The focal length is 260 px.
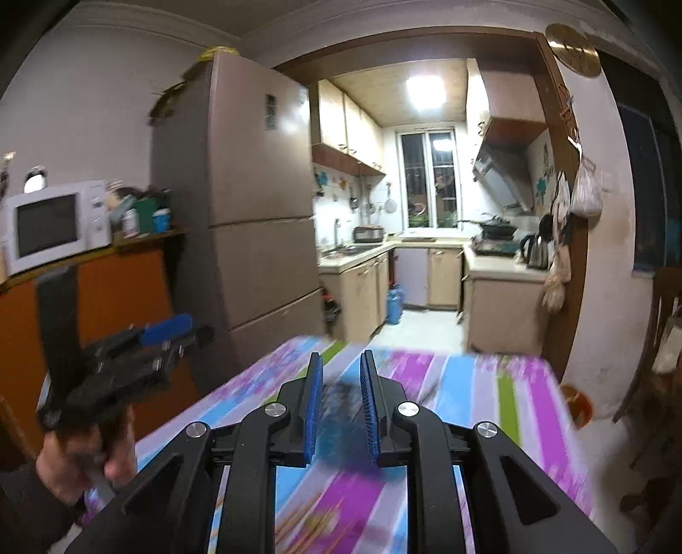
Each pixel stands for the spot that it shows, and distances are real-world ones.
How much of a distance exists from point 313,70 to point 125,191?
127.8 centimetres

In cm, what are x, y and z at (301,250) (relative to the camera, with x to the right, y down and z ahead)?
(-16.4, -17.6, 113.4)

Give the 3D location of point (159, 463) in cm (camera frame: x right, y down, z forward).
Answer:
(-4.9, 4.7, 4.8)

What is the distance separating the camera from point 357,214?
324.8 cm

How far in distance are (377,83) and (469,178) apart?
166.4 centimetres

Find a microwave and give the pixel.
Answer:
[51, 225]

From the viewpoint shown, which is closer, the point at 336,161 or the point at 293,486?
the point at 293,486

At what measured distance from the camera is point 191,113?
70.2 centimetres

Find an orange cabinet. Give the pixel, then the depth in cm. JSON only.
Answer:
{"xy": [119, 290], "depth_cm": 65.1}

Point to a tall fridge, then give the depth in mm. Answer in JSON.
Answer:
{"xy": [255, 212], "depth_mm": 878}

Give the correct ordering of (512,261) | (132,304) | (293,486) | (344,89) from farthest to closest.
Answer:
(344,89)
(512,261)
(132,304)
(293,486)

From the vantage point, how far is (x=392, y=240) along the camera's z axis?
303.5 centimetres

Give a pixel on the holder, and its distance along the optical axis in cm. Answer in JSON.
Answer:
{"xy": [341, 421], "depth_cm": 36.1}

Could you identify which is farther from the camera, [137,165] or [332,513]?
[137,165]

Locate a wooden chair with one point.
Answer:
(657, 341)

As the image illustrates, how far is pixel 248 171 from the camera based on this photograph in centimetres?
81.8

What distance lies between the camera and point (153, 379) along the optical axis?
0.433 feet

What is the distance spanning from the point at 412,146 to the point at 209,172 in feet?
9.99

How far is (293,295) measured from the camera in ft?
3.63

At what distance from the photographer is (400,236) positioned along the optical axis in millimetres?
3234

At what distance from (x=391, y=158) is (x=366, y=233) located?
109.4cm

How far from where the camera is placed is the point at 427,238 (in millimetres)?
3009
